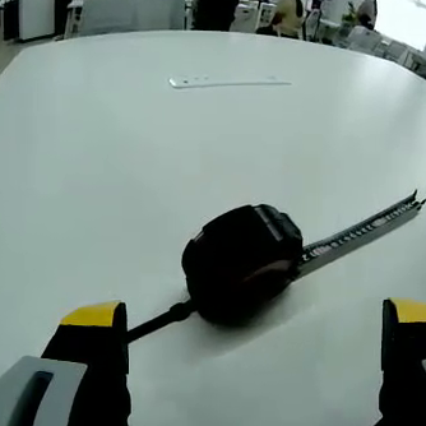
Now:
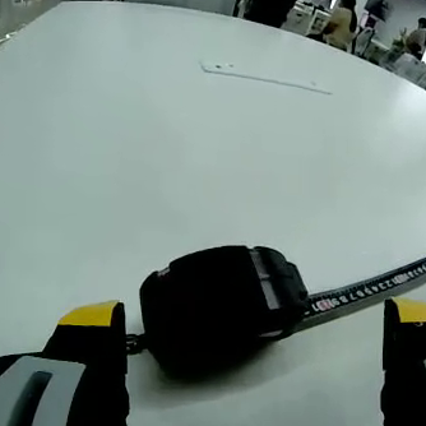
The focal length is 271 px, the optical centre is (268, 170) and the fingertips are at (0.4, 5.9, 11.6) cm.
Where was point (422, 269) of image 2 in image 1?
[398, 212]
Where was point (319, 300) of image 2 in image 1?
[315, 248]
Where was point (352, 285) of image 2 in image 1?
[339, 233]
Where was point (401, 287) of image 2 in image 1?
[380, 229]
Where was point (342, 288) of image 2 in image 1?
[331, 237]
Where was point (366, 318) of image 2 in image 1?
[355, 260]
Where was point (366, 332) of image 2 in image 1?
[355, 273]
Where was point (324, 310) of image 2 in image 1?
[319, 255]
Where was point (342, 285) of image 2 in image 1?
[331, 234]
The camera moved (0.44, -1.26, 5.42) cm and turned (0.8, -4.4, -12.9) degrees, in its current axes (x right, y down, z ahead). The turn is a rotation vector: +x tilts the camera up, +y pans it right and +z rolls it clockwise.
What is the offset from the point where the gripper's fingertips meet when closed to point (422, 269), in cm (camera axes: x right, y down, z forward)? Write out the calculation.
Same point in image 1: (398, 212)
Lens distortion: too large to triangulate
Depth by eye ≈ 25.2 cm
Right of the camera ≈ 17.3 cm
Down from the camera ≈ 11.1 cm
Offset = (right, down, depth) - fingertips = (17.3, 11.1, 25.2) - (0.4, 5.9, 11.6) = (16.9, 5.2, 13.6) cm
Between the fingers? no
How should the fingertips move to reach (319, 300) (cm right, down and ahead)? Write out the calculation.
Same point in image 1: (315, 248)
Lens distortion: too large to triangulate
Depth by eye ≈ 19.3 cm
Right of the camera ≈ 4.0 cm
Down from the camera ≈ 10.2 cm
Offset = (right, down, depth) - fingertips = (4.0, 10.2, 19.3) - (0.4, 5.9, 11.6) = (3.6, 4.3, 7.7) cm
Between the fingers? no
